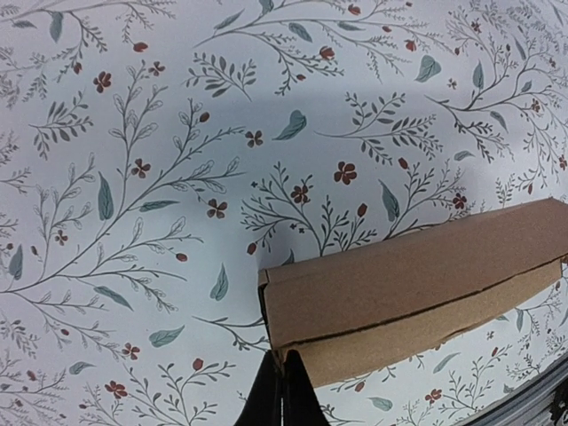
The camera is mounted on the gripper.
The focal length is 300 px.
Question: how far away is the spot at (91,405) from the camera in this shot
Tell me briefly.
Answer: That's 194 mm.

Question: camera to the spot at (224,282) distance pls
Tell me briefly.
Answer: Around 204 mm.

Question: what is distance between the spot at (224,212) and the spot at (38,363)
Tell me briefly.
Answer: It comes to 229 mm.

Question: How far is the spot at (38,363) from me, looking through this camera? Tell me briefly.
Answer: Estimated at 188 mm.

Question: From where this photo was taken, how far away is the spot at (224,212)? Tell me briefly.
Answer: About 203 mm.

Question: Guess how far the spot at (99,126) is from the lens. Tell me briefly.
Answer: 192 mm from the camera.

